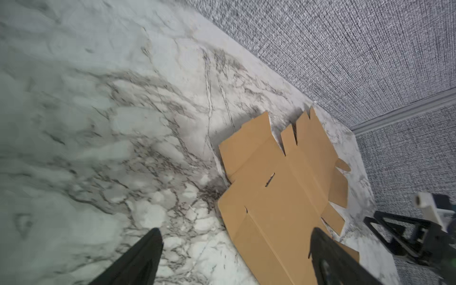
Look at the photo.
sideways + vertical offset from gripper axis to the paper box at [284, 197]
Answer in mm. Right: 91 millimeters, then down: 119 millimeters.
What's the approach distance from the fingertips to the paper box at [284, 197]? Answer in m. Approximately 0.153 meters.
